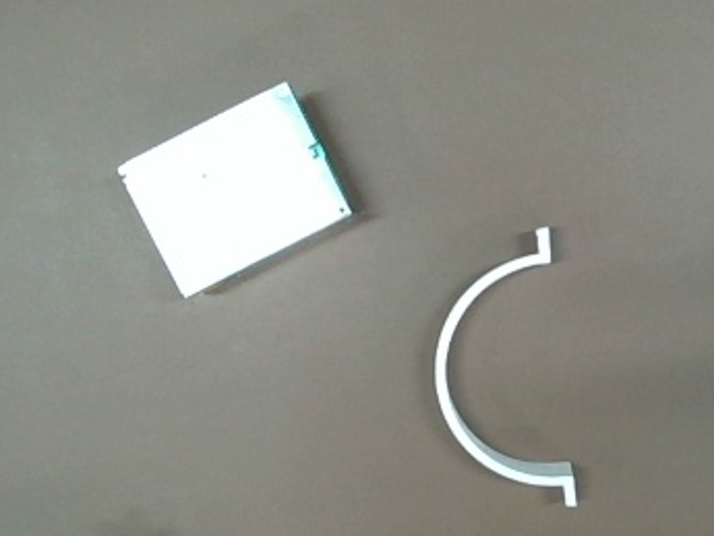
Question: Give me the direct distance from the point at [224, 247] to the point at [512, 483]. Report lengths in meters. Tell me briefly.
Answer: The Euclidean distance from the point at [224, 247] to the point at [512, 483] measures 0.27 meters.

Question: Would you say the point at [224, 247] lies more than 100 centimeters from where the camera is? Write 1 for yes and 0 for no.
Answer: 0

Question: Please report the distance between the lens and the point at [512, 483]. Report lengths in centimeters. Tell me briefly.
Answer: From where the picture was taken, the point at [512, 483] is about 58 centimeters away.

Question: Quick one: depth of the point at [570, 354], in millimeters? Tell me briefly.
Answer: The camera is separated from the point at [570, 354] by 570 millimeters.

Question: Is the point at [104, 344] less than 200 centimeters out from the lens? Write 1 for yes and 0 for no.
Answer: 1

